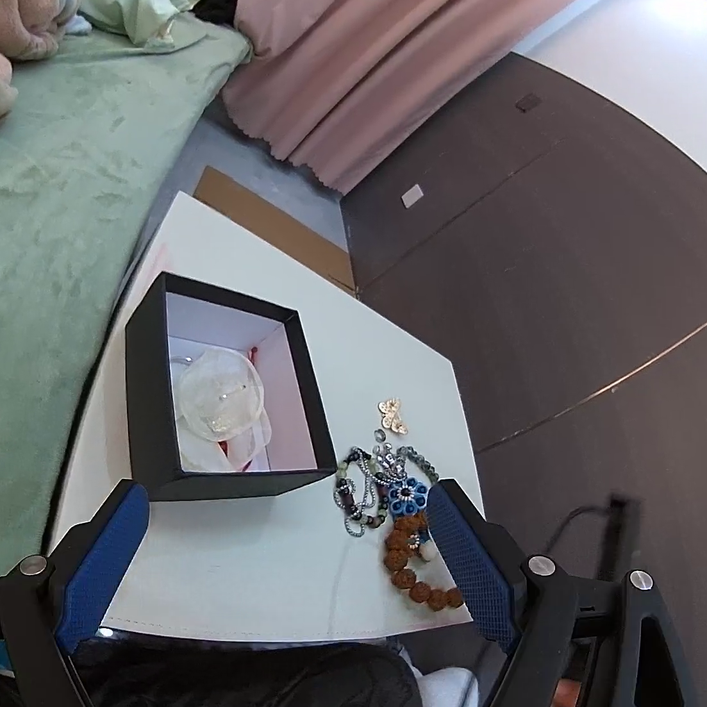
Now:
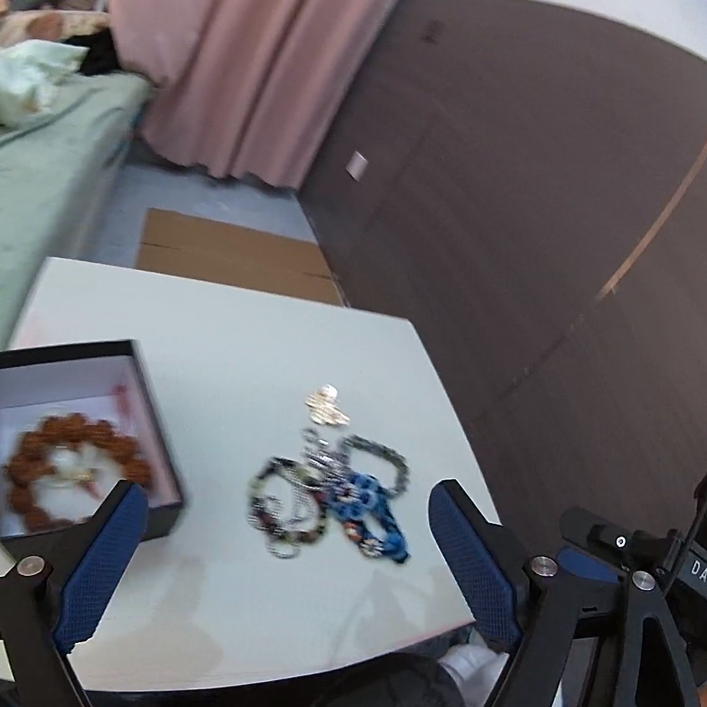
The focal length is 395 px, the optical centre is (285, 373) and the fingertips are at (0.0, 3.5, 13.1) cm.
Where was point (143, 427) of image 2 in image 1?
[287, 394]
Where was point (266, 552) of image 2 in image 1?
[344, 528]
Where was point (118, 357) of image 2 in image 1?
[273, 321]
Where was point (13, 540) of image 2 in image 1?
[189, 476]
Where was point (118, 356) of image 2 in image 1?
[274, 320]
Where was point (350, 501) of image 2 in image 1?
[406, 500]
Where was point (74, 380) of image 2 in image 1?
[223, 327]
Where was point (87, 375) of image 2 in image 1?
[236, 327]
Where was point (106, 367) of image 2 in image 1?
[257, 326]
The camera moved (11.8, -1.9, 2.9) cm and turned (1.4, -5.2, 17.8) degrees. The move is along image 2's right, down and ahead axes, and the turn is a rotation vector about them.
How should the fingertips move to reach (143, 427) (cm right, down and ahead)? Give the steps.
Match in image 1: (287, 394)
Lens distortion: small
Without the rotation = (287, 394) rotated by (-1.4, 5.2, -17.8) degrees = (330, 397)
Disparity in x = 330 - 143 = 187 px
Pixels from centre = 330 - 285 = 45 px
Depth = (focal length * move right - pixels from centre * move ahead) / disparity = (395 * 11.8 - 45 * 2.9) / 187 = (4661 - 130.5) / 187 = 4530.5 / 187 = 24.2 cm
Right of the camera: about -9.1 cm
Down from the camera: about 3.4 cm
From the fingertips = (right, down, depth) - fingertips = (-9.1, 3.4, 24.2) - (0.0, 3.5, 13.1) = (-9.1, -0.1, 11.1) cm
Between the fingers? no
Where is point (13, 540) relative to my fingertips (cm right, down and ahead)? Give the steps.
Match in image 1: (189, 476)
Lens distortion: too large to triangulate
Estimated depth: about 14.0 cm
Right of the camera: about -12.7 cm
Down from the camera: about 7.8 cm
From the fingertips = (right, down, depth) - fingertips = (-12.7, 7.8, 14.0) - (0.0, 3.5, 13.1) = (-12.7, 4.3, 0.9) cm
Between the fingers? no
